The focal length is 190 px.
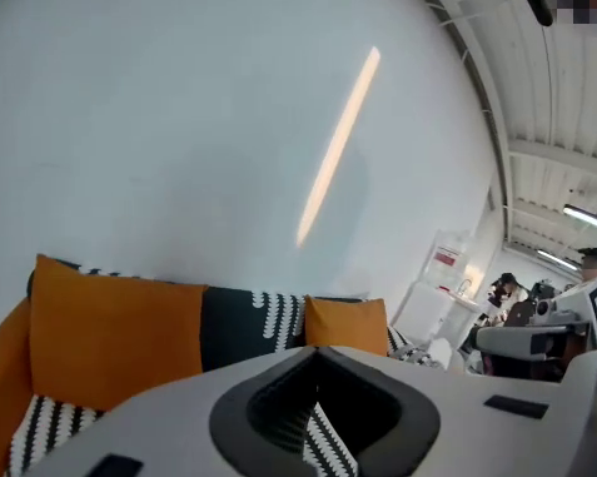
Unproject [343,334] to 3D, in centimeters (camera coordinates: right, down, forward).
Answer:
(17.5, 38.0, 67.4)

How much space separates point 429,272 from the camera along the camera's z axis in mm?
1233

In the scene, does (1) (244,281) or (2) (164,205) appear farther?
(1) (244,281)

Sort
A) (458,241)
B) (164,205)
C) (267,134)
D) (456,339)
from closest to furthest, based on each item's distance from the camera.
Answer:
(164,205)
(267,134)
(458,241)
(456,339)

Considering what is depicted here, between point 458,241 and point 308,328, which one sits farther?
point 458,241

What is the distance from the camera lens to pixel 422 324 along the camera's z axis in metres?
1.124

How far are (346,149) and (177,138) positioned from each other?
1.898ft

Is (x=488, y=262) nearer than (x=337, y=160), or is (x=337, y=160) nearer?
(x=337, y=160)

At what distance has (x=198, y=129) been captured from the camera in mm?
472

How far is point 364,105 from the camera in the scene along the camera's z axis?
0.676 m

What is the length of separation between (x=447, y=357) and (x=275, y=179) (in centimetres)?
170.0

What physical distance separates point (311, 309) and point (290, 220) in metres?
0.344

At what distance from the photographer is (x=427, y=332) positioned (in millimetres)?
1075

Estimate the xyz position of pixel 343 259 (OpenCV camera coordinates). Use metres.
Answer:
(0.213, 0.100, 0.871)

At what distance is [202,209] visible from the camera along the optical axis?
54.5cm

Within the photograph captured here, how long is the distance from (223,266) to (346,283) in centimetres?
60.6

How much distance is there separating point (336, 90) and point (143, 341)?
98.9 cm

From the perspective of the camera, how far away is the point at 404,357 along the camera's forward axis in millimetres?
767

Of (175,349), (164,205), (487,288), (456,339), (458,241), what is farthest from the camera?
(487,288)

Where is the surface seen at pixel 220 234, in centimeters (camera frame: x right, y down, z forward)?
(-24.9, -1.4, 59.2)

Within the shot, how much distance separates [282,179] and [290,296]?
1.510 feet

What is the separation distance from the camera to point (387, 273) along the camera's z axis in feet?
3.565

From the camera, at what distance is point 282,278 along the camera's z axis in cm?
74.5
